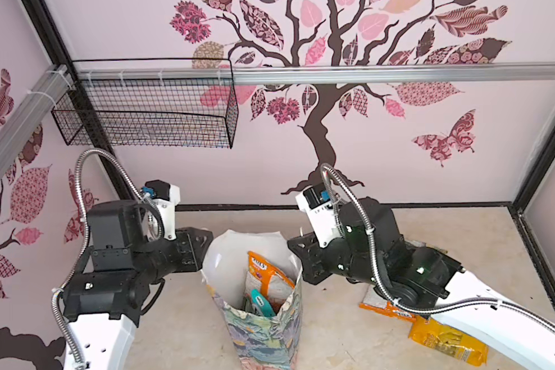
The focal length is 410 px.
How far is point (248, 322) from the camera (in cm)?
71.3
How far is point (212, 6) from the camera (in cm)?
84.0
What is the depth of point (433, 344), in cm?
91.9
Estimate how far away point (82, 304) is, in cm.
46.9
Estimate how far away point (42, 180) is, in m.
0.855
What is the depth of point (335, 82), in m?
0.989
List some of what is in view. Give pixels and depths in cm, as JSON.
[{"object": "black wire basket", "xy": [183, 115], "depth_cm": 81.9}]
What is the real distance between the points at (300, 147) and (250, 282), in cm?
42.9
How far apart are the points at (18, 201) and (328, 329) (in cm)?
69.5
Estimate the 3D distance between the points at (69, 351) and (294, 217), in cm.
82.3
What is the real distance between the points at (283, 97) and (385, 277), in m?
0.654
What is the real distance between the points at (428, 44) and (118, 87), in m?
0.711
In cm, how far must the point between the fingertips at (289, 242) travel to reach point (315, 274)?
10.8
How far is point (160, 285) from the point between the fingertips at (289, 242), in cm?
22.2
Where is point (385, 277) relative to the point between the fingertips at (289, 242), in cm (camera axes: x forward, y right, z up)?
-17.3, 13.5, -4.8
